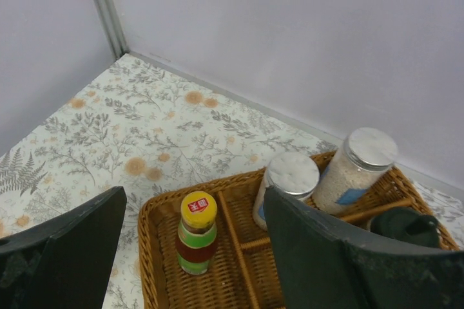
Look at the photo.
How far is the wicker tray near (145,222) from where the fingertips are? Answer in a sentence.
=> The gap between the jaw tips and the wicker tray near (145,222) is about 0.264 m.
